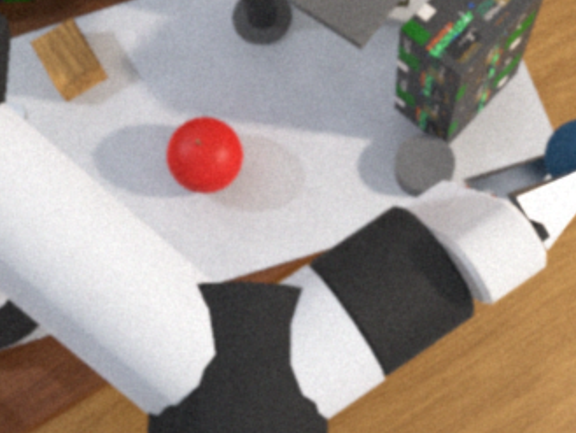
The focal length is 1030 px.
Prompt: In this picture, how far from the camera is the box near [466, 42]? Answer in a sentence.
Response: The camera is 0.769m from the box near [466, 42].

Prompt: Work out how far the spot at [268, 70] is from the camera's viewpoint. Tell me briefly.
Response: Around 0.960m.

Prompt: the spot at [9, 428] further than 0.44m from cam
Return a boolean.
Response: True

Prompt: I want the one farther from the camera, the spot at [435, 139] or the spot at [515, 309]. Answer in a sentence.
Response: The spot at [515, 309] is further away.

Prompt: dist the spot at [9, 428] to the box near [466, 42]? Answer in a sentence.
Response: I get 0.502m.

